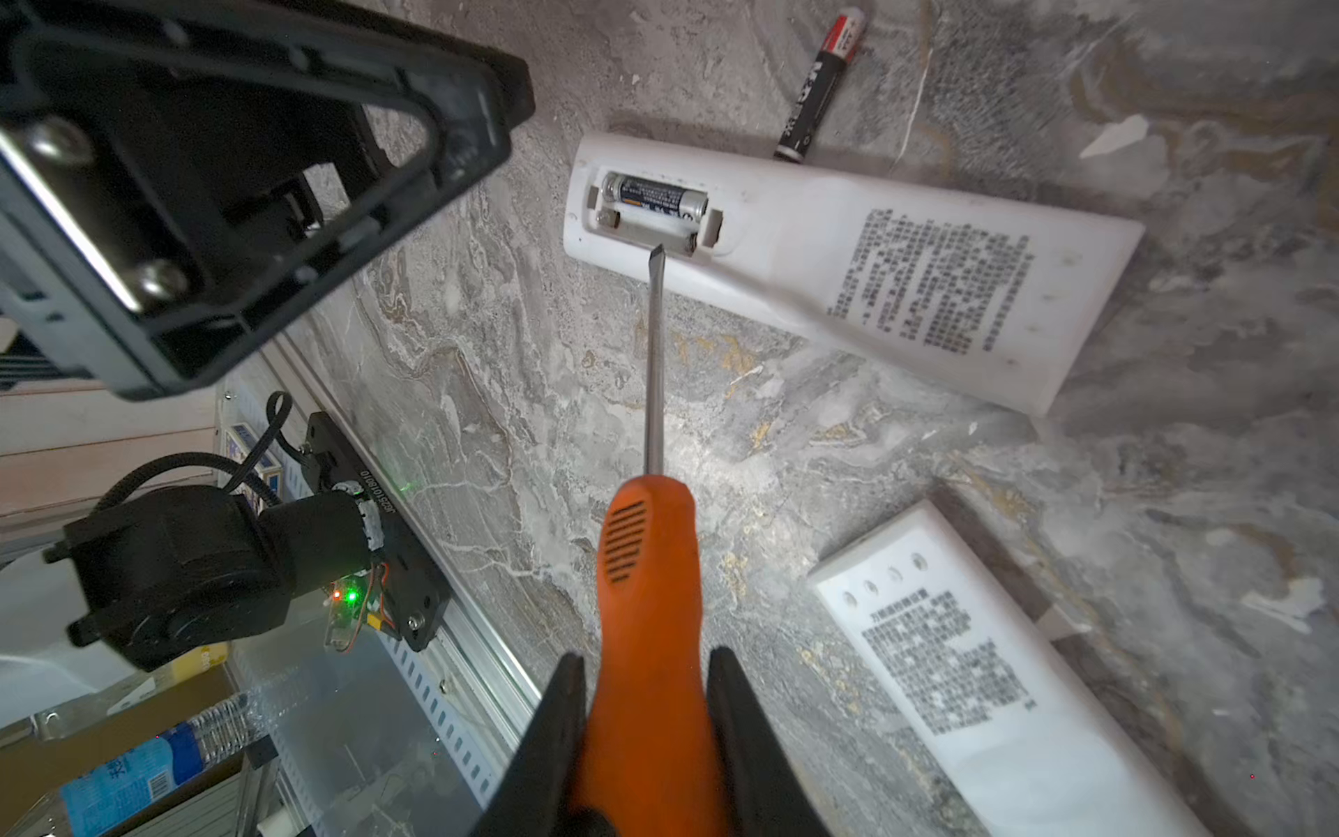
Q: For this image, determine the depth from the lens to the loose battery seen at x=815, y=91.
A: 6.0 in
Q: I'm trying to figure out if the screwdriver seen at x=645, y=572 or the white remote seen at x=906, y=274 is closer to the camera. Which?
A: the screwdriver
